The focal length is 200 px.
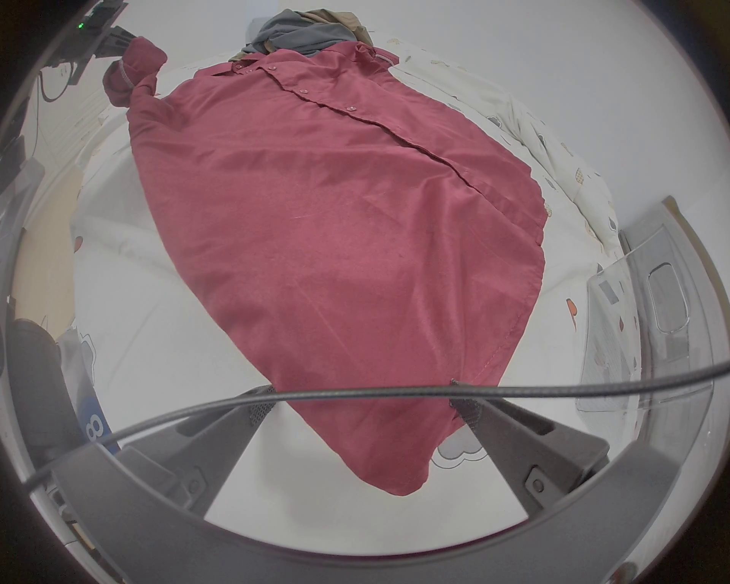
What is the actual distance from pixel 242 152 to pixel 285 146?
3.7cm

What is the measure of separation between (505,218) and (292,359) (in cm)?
21.6

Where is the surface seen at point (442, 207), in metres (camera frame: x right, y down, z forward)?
(0.061, -0.067, 0.141)

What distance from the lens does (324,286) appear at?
9.9 centimetres

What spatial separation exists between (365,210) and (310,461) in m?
0.150

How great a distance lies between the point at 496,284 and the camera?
0.405 ft

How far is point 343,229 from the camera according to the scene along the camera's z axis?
4.70 inches

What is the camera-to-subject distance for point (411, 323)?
0.100 meters

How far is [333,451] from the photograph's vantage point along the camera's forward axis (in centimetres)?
7.9

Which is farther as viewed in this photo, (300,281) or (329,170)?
(329,170)

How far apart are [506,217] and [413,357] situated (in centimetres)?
17.8

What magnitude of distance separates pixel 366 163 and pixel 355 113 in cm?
11.1

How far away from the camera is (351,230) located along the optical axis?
120 mm

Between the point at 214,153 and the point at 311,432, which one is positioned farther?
the point at 214,153

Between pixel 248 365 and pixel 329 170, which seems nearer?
pixel 248 365

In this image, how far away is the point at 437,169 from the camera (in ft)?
0.545

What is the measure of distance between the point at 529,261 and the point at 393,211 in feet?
0.433

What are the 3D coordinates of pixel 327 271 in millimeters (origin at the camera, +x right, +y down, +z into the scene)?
(-20, -12, 104)

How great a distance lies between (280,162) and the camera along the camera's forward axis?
13.0 centimetres

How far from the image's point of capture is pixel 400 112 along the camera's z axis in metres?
0.212

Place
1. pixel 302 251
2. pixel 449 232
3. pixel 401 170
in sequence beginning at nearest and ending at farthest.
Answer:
pixel 302 251
pixel 449 232
pixel 401 170

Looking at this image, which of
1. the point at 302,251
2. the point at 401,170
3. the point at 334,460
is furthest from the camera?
the point at 401,170

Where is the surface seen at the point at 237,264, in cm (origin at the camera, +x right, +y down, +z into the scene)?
(-6.8, -1.5, 9.3)
